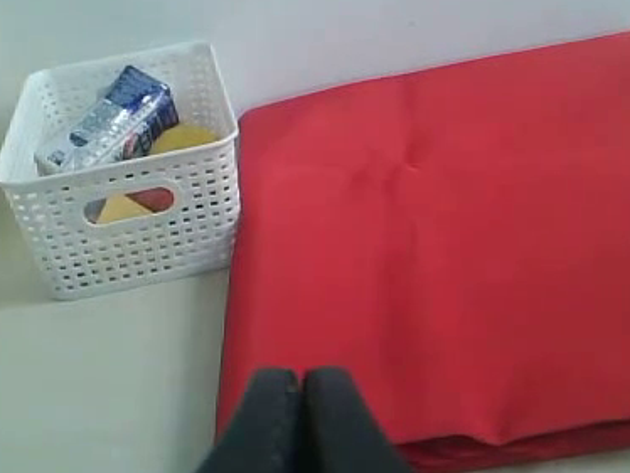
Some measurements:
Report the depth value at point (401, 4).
63.5 cm
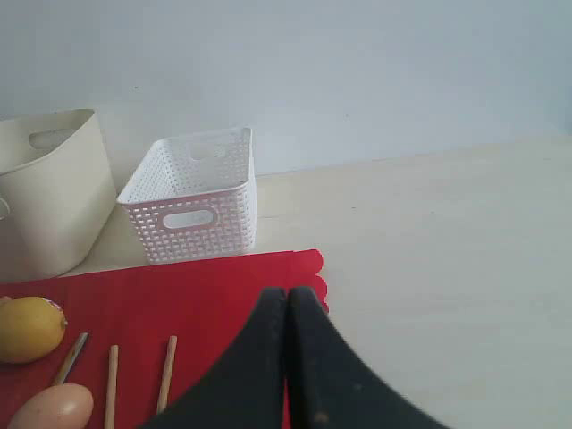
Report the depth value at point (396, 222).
52.8 cm
